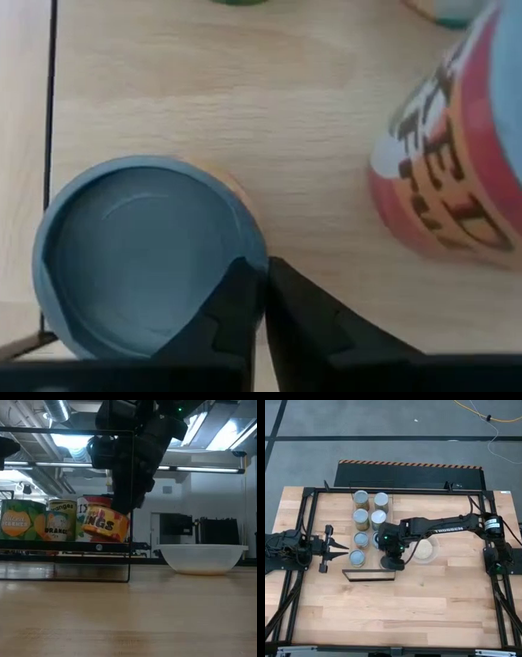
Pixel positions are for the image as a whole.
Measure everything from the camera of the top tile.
<question>Check the distance from my fingertips to the red-labelled can at <464, 155>.</question>
<answer>About 0.060 m.</answer>
